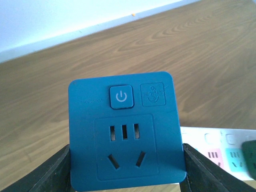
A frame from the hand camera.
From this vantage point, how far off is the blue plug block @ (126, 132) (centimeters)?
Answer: Roughly 8.3 cm.
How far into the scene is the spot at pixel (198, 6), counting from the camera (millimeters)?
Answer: I'd estimate 454 mm.
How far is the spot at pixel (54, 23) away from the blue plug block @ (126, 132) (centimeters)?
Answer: Around 26.7 cm, point to point.
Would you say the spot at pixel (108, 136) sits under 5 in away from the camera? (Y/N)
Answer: Y
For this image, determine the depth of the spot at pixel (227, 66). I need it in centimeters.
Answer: 37.5 cm or so.
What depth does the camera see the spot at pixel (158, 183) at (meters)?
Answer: 0.079 m or so.
